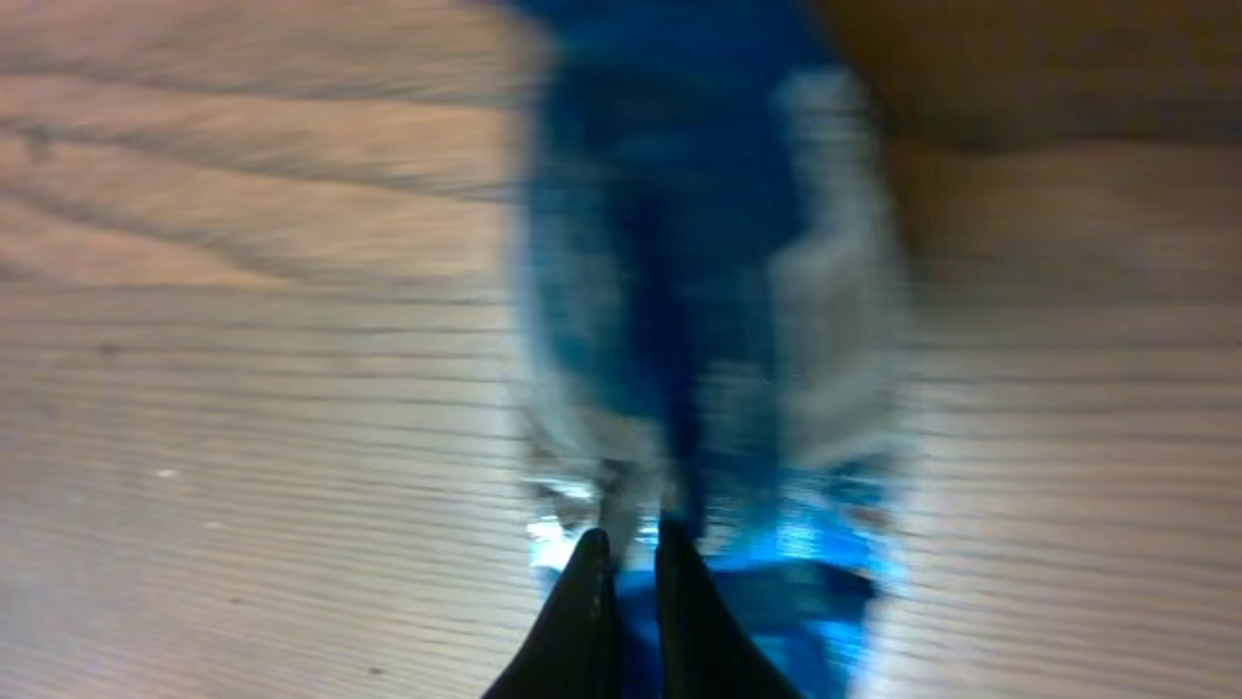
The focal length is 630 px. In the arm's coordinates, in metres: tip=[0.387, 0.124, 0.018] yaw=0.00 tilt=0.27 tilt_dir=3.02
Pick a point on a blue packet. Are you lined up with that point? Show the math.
Blue packet: pixel (705, 381)
Where the gripper would land: (657, 468)
Gap right in the image: about 0.009 m
Gap up in the image: about 0.024 m
Image right, in the arm's axes = (cos(yaw), sin(yaw)) = (cos(0.00), sin(0.00)) = (1.000, 0.000)
Image up, in the arm's axes = (-sin(yaw), cos(yaw)) = (0.000, 1.000)
Move = gap right * image right + gap up * image up = 0.009 * (1.000, 0.000) + 0.024 * (0.000, 1.000) = (0.009, 0.024) m
New position = tip + move = (0.387, 0.124) + (0.009, 0.024) = (0.396, 0.148) m
Distance to move = sqrt(0.009^2 + 0.024^2) = 0.026 m
Lined up (within 0.02 m)? 0.026 >= 0.02, so no
